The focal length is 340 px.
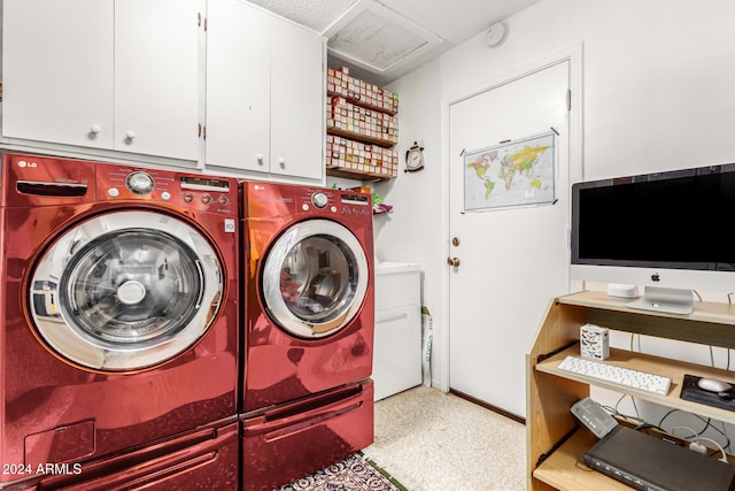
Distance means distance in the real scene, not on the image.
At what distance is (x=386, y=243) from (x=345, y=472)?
5.75ft

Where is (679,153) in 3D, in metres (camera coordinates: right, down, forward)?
(1.36, -0.40, 1.48)

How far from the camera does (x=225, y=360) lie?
52.3 inches

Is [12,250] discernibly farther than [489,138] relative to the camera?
No

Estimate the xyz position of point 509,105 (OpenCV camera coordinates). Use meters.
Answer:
(0.87, -0.86, 2.08)

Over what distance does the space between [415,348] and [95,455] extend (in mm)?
1875

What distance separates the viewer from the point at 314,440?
153cm

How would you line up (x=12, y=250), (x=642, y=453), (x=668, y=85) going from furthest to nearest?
1. (x=668, y=85)
2. (x=642, y=453)
3. (x=12, y=250)

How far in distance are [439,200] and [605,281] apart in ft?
3.82

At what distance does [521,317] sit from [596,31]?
5.14 ft

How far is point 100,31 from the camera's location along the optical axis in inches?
58.4

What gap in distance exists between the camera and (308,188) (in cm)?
154

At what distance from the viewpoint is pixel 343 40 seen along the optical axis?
2.27m

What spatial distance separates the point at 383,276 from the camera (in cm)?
231

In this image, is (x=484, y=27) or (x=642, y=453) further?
(x=484, y=27)

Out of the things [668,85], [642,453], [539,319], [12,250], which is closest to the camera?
[12,250]

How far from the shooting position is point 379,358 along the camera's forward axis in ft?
7.49

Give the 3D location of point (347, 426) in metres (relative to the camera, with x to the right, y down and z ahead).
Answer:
(-0.10, 0.87, 1.65)

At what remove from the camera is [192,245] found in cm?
125

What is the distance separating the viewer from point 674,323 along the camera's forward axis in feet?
4.53

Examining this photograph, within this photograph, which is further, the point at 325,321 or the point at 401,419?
the point at 401,419

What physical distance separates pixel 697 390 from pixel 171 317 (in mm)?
1783

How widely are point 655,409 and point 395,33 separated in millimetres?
2491
